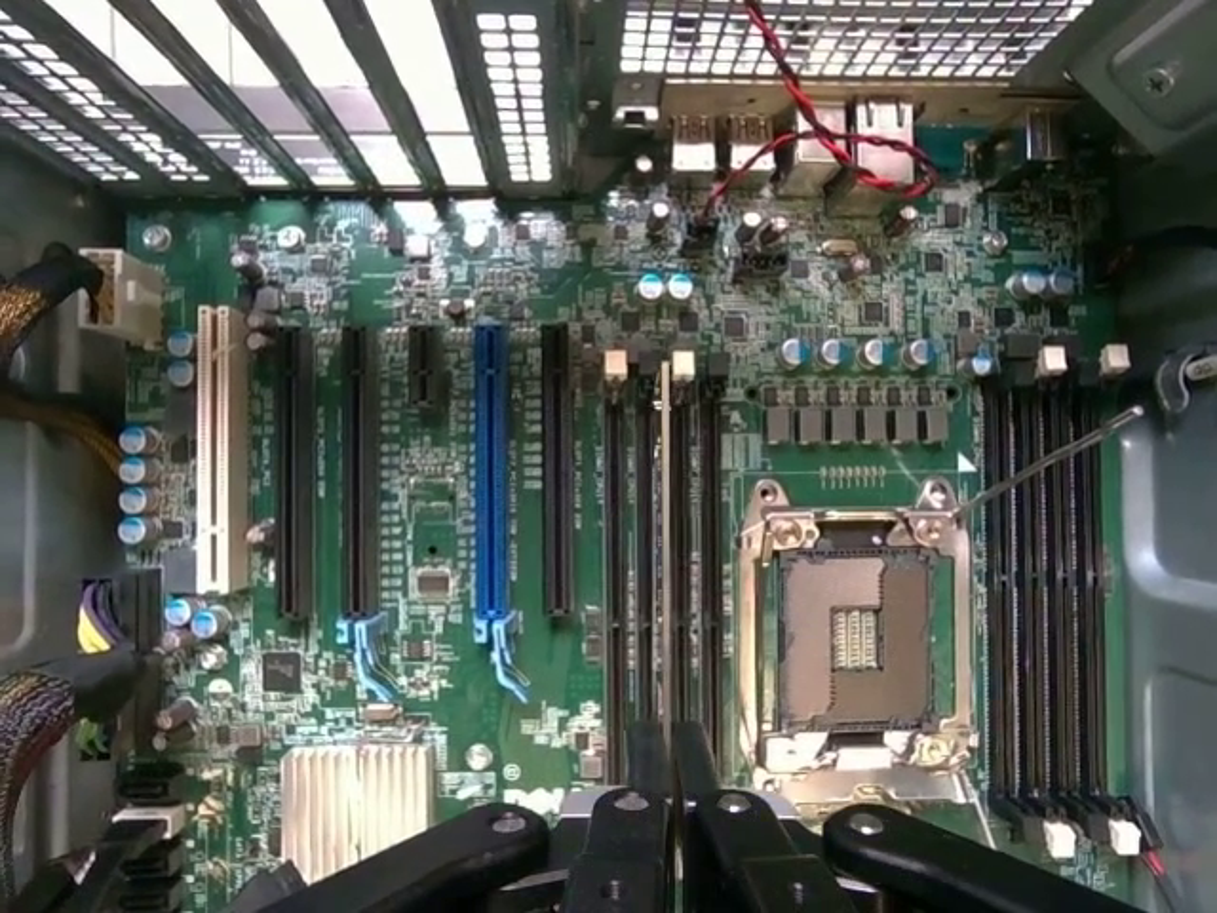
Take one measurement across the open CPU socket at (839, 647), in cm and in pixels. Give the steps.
True span ≈ 7.7 cm
Edge pixels: (738, 649), (972, 646)
Span in the image = √((972 - 738)² + (649 - 646)²) = 234 px
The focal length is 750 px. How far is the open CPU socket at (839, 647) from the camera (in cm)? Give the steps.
Distance from the camera = focal length · true span / span in the image = 750 · 7.7 / 234 = 24.7 cm
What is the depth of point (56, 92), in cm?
17.3
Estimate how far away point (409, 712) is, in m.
0.23
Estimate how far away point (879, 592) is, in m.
0.24
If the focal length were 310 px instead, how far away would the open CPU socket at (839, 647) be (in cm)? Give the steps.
Distance from the camera = focal length · true span / span in the image = 310 · 7.7 / 234 = 10.2 cm
